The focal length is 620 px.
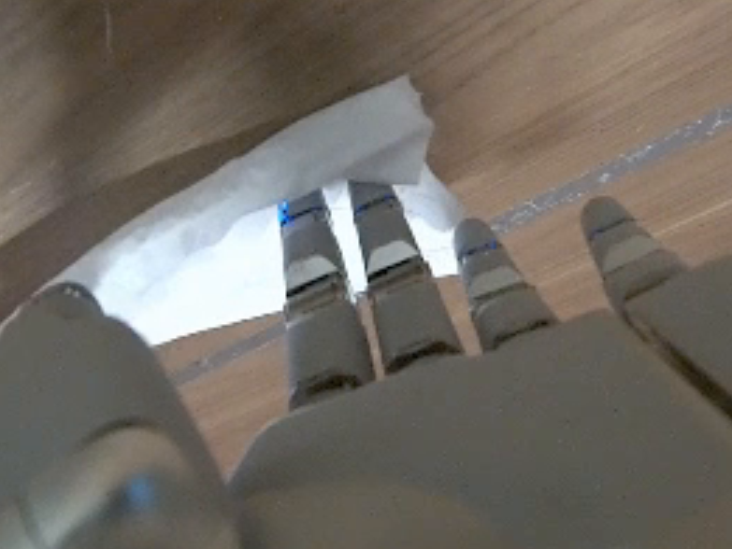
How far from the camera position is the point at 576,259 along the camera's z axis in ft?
1.116

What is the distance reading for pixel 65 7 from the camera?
125 millimetres

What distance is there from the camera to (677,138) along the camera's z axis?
25.0 centimetres

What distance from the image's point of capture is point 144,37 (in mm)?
137

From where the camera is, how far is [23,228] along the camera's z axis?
0.612ft

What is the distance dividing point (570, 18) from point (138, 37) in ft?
0.378

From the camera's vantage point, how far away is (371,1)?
146 millimetres

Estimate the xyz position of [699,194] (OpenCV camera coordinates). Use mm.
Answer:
(160, -37, 305)

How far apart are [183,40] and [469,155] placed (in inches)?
4.41

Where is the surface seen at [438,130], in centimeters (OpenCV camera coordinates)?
(2.3, -4.4, 20.0)

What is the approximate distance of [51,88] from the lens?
0.142m

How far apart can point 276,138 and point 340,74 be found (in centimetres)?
2.4

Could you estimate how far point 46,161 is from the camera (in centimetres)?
16.4

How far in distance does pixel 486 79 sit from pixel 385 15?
0.045 m

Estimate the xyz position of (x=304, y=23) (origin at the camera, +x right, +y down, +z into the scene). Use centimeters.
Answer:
(-1.5, -5.6, 14.6)

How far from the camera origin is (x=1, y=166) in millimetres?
161

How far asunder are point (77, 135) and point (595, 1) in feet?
0.471

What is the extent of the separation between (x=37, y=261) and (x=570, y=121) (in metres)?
0.187
